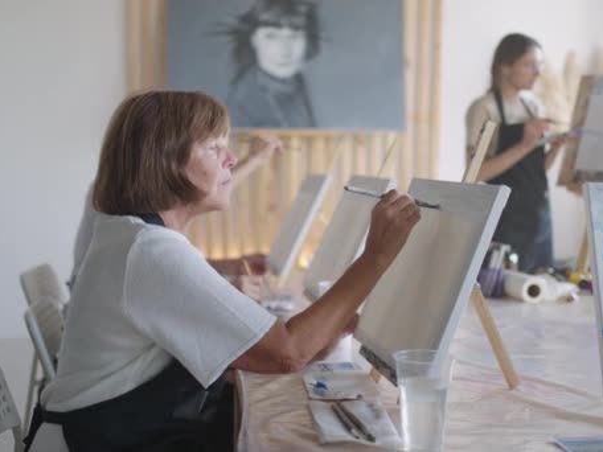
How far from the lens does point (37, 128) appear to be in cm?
473

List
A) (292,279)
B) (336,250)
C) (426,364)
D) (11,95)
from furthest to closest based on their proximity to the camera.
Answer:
(11,95) > (292,279) > (336,250) > (426,364)

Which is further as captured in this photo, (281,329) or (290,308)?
(290,308)

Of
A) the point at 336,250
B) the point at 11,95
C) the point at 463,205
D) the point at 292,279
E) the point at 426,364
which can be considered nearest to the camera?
the point at 426,364

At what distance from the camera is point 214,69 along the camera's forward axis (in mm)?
4623

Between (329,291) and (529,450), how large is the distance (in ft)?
1.25

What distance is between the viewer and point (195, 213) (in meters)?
1.50

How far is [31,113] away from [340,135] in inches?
68.1

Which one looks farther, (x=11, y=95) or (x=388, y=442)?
(x=11, y=95)

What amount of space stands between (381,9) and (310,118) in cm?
72

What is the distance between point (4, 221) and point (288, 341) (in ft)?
12.6

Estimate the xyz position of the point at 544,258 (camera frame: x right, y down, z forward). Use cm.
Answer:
(104, 14, 370)

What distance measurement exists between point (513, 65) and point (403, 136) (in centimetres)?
165

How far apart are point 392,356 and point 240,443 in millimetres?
327

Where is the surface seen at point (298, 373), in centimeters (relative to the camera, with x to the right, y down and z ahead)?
(-1, 29, 167)

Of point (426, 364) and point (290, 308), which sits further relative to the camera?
point (290, 308)

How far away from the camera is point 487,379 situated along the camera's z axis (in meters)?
1.64

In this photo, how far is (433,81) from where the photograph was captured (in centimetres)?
503

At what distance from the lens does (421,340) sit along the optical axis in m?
1.39

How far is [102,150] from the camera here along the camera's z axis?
1.46 meters

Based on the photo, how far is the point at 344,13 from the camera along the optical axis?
4695 mm

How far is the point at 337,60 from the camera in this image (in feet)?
15.5

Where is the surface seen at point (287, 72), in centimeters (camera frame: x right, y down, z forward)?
(-8, -84, 467)
